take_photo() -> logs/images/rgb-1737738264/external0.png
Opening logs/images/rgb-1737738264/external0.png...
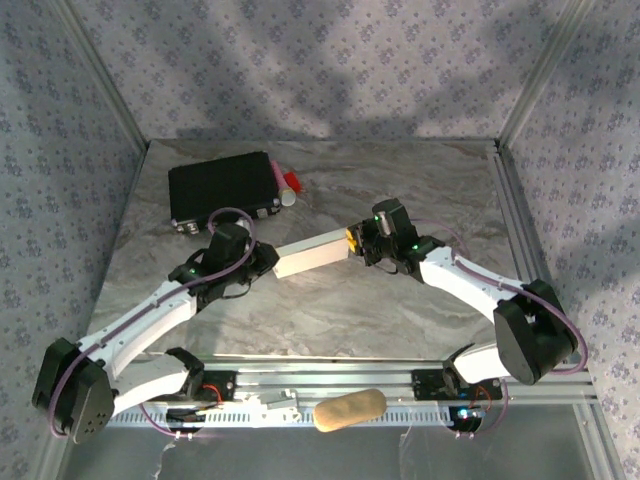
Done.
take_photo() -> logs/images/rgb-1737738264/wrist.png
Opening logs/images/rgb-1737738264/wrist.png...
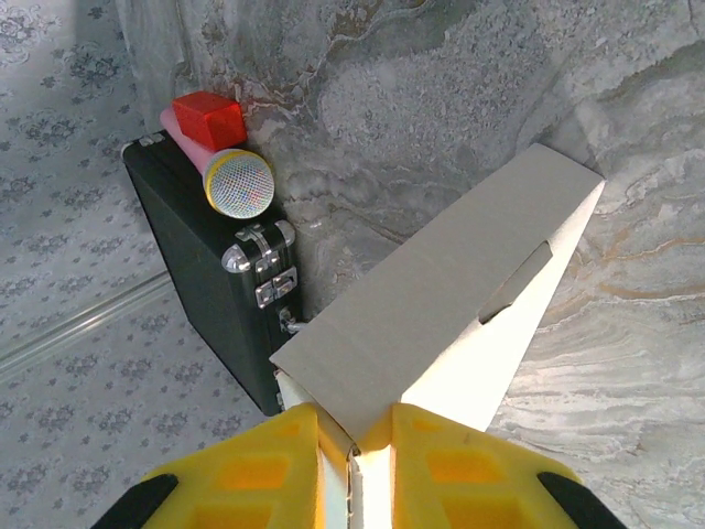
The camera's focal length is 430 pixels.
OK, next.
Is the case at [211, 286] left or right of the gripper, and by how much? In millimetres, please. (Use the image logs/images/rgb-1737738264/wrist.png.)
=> 132 millimeters left, more or less.
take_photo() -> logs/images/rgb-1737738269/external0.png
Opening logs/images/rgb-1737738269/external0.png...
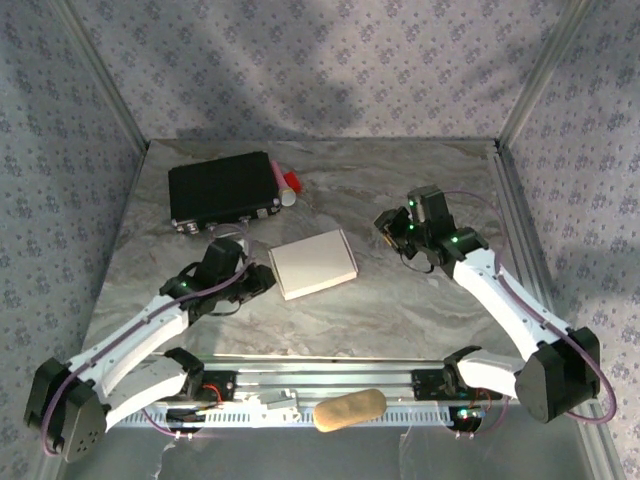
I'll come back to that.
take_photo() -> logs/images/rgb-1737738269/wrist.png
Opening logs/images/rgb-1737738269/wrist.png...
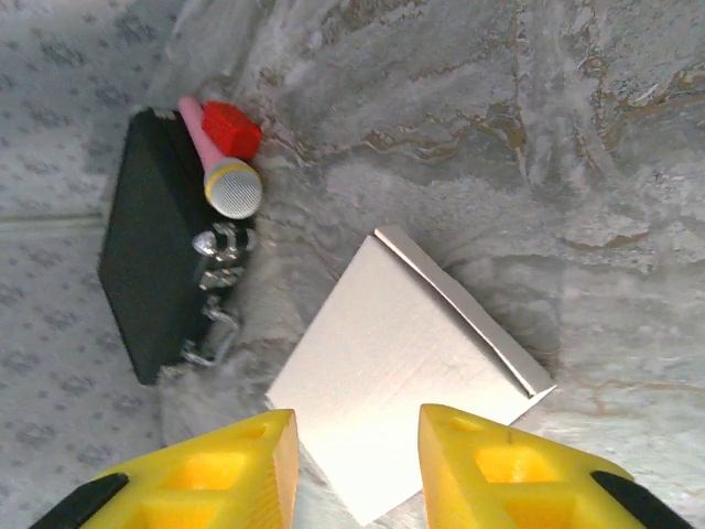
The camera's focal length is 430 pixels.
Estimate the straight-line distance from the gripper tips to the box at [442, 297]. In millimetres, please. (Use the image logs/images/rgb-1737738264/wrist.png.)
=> Around 38 millimeters, I'd say.
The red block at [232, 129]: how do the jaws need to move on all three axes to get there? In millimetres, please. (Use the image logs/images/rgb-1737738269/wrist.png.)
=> I'd say 111 millimeters left, 17 millimeters up and 339 millimeters forward.
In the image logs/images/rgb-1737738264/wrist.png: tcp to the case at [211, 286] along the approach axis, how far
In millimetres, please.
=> It's 282 millimeters.
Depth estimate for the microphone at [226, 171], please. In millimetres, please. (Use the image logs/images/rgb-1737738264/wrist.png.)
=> Roughly 311 millimeters from the viewpoint.
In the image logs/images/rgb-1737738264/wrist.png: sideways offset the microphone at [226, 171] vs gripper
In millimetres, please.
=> 92 millimeters left, more or less.
